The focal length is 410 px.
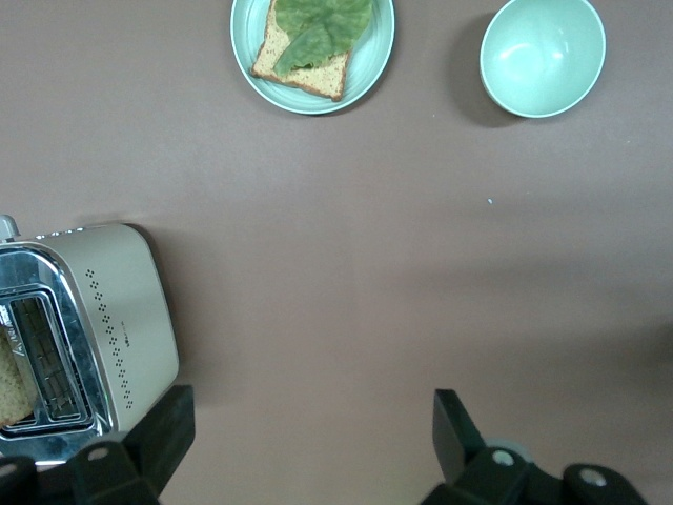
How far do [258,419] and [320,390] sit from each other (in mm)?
110

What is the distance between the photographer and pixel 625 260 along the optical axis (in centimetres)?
54.1

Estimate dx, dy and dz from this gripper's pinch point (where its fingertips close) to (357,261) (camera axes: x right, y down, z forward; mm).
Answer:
(34, -56, 401)

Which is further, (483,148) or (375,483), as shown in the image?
(375,483)

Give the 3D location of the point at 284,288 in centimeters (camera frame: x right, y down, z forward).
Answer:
(-7.9, 4.5, 58.0)

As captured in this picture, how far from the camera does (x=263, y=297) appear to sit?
58.5 cm

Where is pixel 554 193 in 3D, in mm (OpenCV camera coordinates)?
(281, -84, 530)

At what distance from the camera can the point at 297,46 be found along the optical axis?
18.76 inches

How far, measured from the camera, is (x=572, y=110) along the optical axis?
0.509m

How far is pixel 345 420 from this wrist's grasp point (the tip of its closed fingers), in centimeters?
48.7

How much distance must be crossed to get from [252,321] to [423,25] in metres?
0.453

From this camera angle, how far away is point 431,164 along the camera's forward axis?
533 mm

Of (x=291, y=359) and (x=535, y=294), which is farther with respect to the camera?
(x=291, y=359)

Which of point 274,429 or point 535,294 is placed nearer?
point 535,294

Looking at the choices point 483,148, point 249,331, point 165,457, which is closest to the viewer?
point 165,457

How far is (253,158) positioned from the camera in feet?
1.794

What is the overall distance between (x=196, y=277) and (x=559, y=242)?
0.505 metres

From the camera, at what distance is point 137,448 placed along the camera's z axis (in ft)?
0.378

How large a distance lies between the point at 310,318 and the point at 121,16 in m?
0.470

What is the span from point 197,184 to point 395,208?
27.4cm

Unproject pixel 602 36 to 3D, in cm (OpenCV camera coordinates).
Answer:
(28.7, -24.2, 44.3)

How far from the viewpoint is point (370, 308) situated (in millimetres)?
578

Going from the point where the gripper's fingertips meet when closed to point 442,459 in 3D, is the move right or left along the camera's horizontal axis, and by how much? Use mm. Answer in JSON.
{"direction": "right", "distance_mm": 45}

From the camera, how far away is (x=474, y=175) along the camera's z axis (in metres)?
0.532

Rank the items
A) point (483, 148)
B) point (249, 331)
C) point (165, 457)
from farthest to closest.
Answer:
point (249, 331) → point (483, 148) → point (165, 457)

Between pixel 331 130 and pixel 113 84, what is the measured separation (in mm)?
299

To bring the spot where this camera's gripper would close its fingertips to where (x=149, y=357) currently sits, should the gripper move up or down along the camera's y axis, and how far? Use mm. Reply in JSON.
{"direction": "down", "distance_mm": 67}
